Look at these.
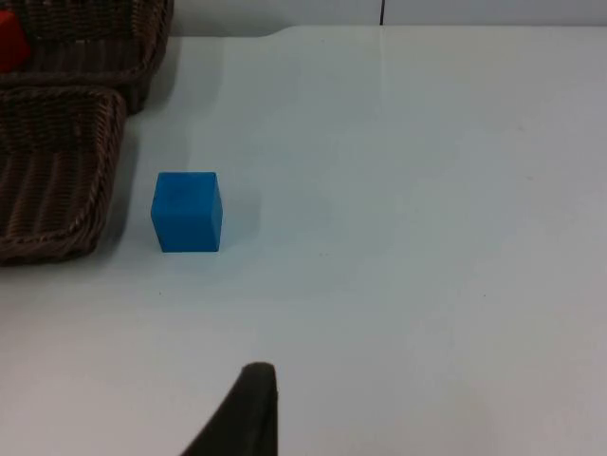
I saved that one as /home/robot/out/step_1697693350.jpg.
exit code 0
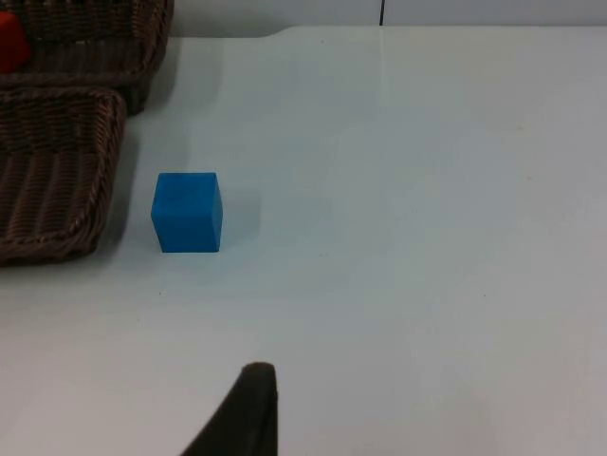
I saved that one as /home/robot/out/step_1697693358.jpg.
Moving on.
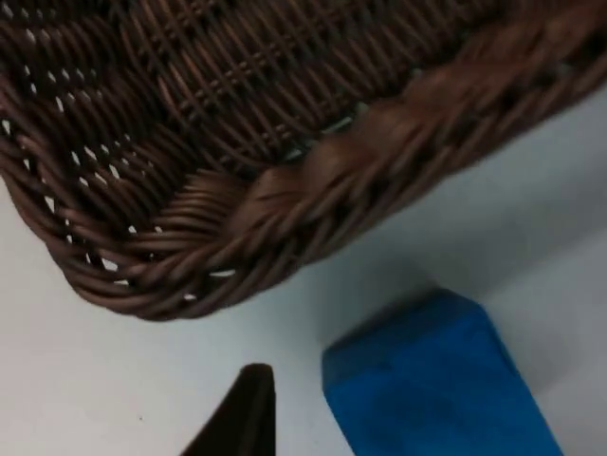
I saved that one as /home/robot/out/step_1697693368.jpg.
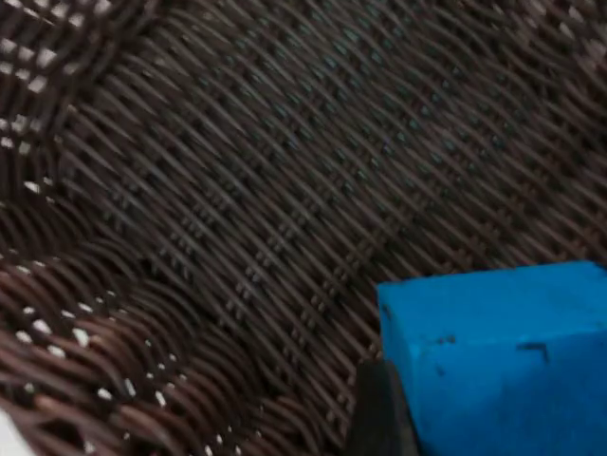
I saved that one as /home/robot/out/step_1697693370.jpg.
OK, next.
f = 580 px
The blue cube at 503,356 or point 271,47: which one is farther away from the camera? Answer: Point 271,47
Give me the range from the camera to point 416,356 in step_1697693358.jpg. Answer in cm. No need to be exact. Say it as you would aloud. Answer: Forty-three centimetres
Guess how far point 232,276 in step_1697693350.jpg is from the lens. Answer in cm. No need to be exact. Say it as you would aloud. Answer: Forty-eight centimetres
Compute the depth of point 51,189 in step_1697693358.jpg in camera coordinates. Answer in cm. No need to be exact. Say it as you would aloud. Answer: Fifty-three centimetres
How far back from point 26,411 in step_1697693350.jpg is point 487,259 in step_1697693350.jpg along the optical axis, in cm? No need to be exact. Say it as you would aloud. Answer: Eight centimetres
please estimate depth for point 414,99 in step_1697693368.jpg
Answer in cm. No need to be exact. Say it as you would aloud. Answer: Eighteen centimetres
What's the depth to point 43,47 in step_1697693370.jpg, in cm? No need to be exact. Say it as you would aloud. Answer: Seventeen centimetres
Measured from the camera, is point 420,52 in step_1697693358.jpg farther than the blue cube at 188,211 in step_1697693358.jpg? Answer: Yep
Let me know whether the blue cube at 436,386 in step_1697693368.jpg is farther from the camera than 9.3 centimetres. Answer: Yep
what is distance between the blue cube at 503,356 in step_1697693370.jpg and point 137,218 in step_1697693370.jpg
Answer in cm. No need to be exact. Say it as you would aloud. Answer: Twelve centimetres
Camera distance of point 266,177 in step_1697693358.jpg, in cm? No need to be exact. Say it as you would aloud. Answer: Fifty-six centimetres
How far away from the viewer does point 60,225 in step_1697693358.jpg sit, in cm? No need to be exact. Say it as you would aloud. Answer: Fifty-one centimetres
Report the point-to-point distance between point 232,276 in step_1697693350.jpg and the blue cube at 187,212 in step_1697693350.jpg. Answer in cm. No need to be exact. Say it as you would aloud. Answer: Seven centimetres
